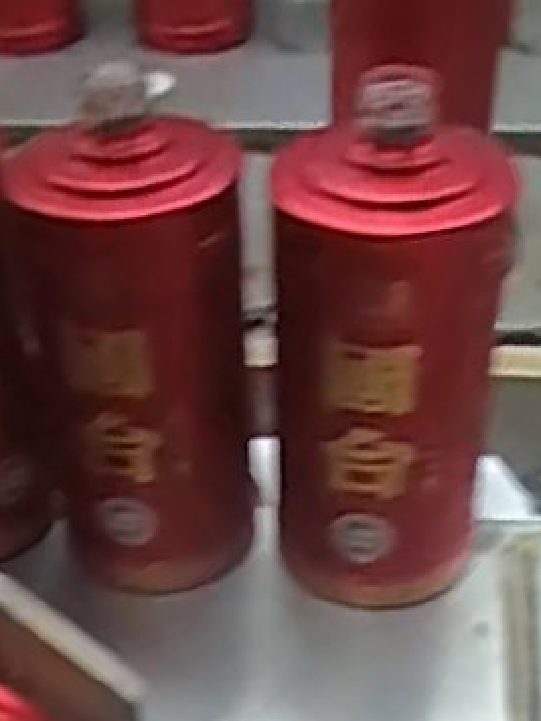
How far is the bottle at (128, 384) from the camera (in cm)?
47.5
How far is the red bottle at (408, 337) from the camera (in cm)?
45.9
